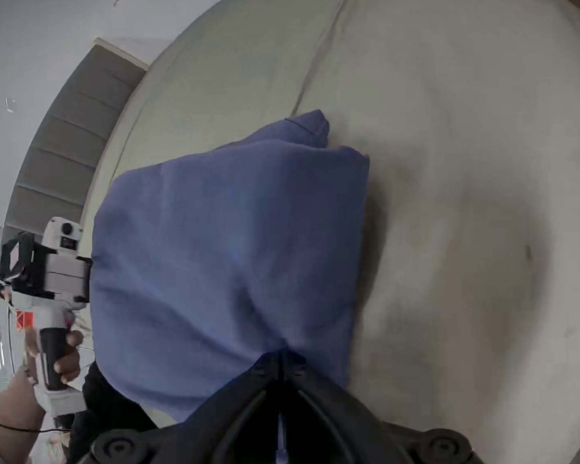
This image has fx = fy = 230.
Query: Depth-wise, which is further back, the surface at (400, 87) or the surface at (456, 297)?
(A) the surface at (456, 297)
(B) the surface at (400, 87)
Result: (B) the surface at (400, 87)
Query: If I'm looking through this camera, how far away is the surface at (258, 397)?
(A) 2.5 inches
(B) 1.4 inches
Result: (A) 2.5 inches
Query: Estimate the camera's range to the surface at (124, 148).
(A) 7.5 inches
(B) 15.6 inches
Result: (B) 15.6 inches
